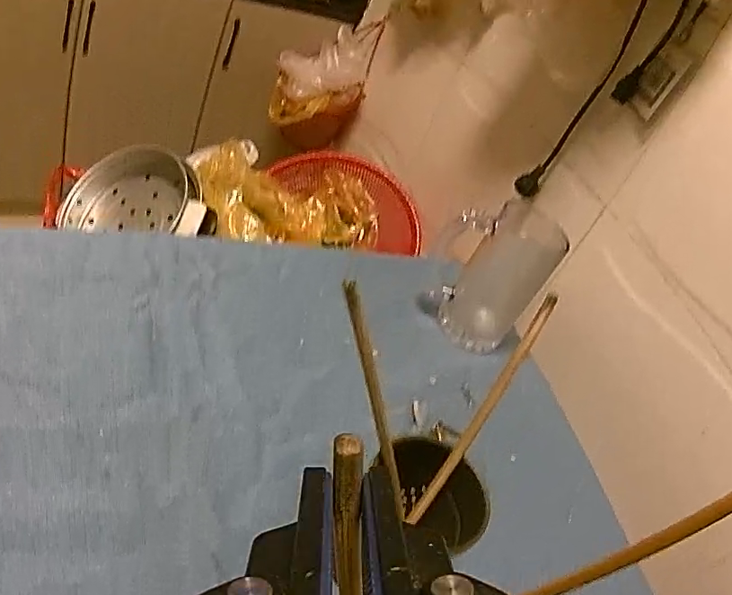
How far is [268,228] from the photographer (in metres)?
0.91

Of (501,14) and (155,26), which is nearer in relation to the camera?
(501,14)

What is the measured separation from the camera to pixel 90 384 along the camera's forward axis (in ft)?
1.22

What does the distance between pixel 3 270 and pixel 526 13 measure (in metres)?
0.66

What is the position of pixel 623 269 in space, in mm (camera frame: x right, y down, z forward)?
(325, -40, 643)

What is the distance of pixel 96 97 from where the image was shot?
1243 mm

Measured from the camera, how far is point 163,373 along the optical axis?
40.8 centimetres

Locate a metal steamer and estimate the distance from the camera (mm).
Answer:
(128,193), 834 mm

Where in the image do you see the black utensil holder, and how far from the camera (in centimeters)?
[461,499], 33.5 centimeters

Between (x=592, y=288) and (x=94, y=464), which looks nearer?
(x=94, y=464)

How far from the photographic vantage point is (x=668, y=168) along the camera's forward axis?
22.90 inches

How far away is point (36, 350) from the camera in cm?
37.0

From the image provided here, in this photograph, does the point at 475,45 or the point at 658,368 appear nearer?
the point at 658,368

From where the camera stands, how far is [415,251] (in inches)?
37.32

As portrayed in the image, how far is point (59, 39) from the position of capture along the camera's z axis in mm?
1086

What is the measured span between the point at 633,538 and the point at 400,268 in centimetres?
44.4

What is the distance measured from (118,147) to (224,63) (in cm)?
37.6

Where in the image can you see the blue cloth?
[25,400]

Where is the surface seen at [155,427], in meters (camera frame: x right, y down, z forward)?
(-0.152, 0.093, 0.371)

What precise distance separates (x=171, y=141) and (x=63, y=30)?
17.82 inches
